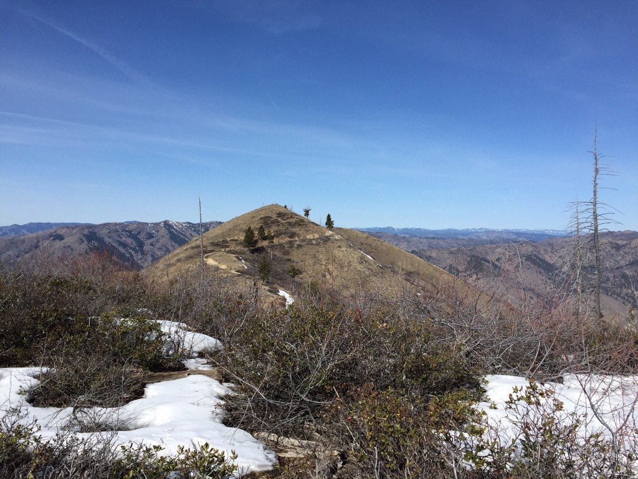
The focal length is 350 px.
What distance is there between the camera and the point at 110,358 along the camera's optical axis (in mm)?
5695

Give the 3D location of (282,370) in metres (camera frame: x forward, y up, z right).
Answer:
(4.52, -1.69, -0.47)

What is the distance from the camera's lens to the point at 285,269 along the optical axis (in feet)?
172

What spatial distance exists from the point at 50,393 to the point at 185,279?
6662 millimetres

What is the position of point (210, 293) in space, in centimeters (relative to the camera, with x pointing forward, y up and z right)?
(1016, -156, -314)

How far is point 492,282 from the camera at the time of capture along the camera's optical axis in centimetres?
692

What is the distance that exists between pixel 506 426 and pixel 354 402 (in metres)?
1.74

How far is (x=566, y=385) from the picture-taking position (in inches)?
205

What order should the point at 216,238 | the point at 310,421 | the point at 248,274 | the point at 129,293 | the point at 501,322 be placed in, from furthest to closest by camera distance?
1. the point at 216,238
2. the point at 248,274
3. the point at 129,293
4. the point at 501,322
5. the point at 310,421

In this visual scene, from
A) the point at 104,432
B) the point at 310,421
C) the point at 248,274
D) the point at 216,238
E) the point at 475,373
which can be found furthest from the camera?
the point at 216,238

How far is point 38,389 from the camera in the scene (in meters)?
4.69

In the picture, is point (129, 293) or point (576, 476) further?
point (129, 293)

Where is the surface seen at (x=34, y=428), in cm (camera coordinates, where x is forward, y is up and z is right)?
(379, -203, -307)

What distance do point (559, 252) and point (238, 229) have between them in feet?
187

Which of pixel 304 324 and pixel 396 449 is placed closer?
pixel 396 449

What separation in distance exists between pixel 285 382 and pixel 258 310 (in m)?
4.77

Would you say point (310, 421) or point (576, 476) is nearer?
point (576, 476)

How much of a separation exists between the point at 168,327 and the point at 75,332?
1.79 meters

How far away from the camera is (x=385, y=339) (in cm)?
514

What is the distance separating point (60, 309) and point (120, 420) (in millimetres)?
3675

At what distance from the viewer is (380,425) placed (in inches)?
133

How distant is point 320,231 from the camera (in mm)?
67250

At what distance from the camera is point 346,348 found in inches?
195
